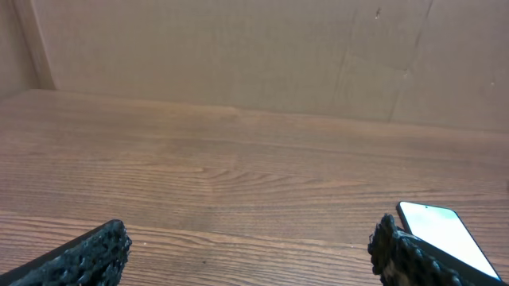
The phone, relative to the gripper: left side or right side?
right
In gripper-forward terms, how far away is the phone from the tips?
17.8 cm
